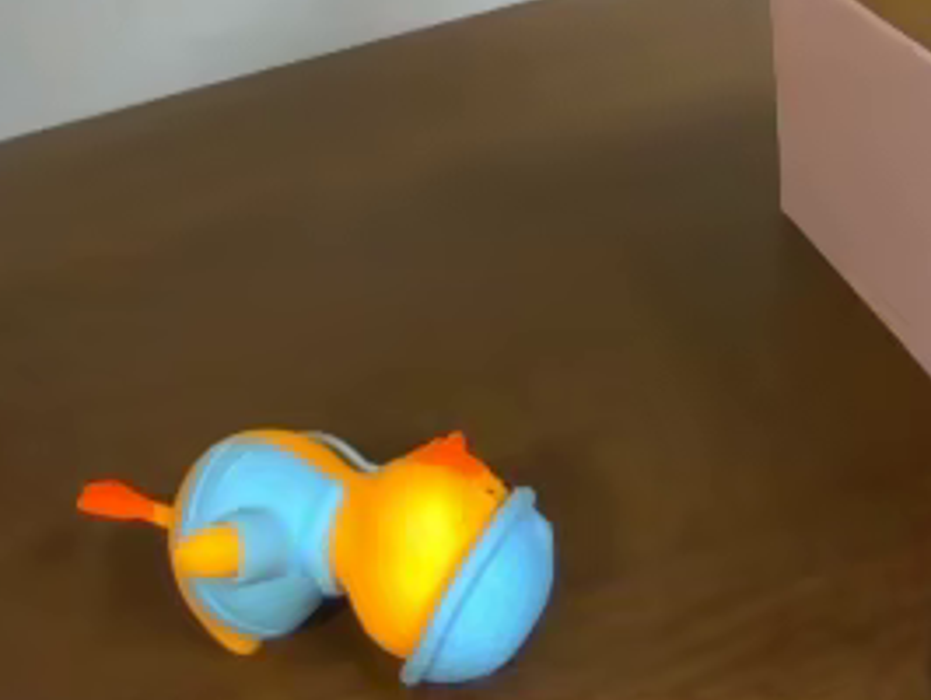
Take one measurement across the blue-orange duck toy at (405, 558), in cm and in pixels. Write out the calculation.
True span ≈ 9.4 cm
Edge pixels: (168, 553), (549, 562)
Span in pixels = √((549 - 168)² + (562 - 553)²) = 381 px
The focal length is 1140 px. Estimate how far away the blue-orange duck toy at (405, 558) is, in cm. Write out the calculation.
Depth = focal length × true span / span in pixels = 1140 × 9.4 / 381 = 28.1 cm
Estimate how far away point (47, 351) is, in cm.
44.5
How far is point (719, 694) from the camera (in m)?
0.27
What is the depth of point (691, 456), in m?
0.33
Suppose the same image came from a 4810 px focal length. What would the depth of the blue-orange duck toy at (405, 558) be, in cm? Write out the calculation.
Depth = focal length × true span / span in pixels = 4810 × 9.4 / 381 = 118.7 cm
